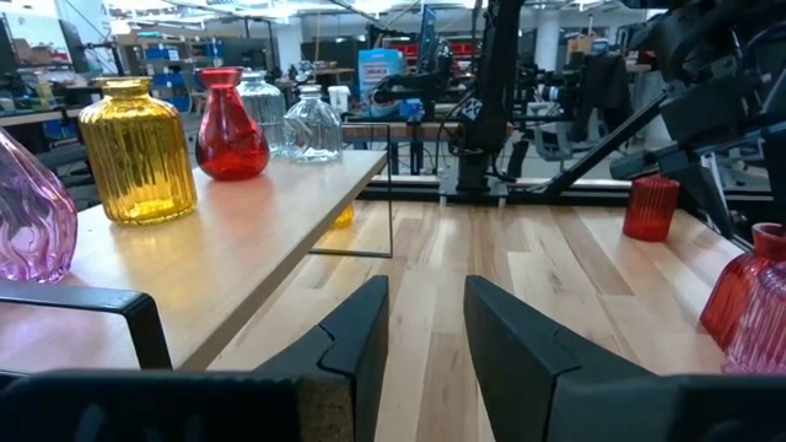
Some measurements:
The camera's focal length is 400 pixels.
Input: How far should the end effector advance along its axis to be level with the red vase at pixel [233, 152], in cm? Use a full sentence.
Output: Along the tool axis, the red vase at pixel [233, 152] sits beyond the tool tip by 27.0 centimetres.
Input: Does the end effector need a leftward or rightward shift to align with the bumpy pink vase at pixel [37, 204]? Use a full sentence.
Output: To bring the tool in line with the bumpy pink vase at pixel [37, 204], nudge it left.
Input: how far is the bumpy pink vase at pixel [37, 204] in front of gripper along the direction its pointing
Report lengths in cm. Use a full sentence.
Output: Along the gripper's pointing direction, the bumpy pink vase at pixel [37, 204] lies ahead of the fingertips by 8.1 centimetres.
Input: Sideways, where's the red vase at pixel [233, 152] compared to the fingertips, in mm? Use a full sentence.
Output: The side-to-side move that centers the gripper on the red vase at pixel [233, 152] is 161 millimetres left.
